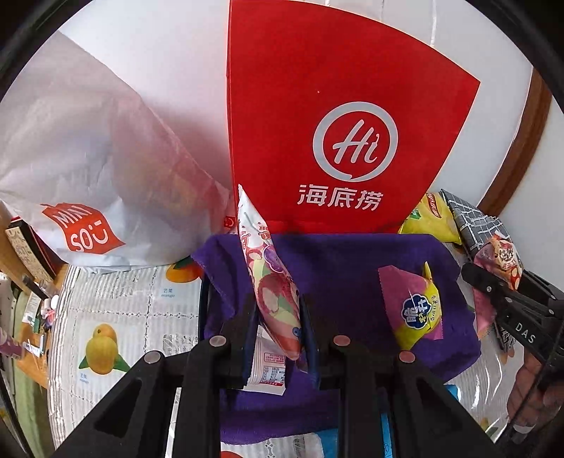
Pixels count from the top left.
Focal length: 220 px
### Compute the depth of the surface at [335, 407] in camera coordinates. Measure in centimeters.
16.1cm

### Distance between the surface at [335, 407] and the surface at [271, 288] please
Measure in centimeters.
15.9cm

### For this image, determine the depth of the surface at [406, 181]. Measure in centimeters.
20.0cm

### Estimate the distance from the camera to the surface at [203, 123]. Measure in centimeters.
24.0cm

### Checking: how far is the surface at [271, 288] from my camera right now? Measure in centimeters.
10.3cm

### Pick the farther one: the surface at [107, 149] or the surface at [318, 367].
the surface at [107, 149]

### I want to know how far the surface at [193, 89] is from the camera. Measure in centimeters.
20.2cm

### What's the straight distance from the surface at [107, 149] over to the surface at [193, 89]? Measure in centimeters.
15.5cm

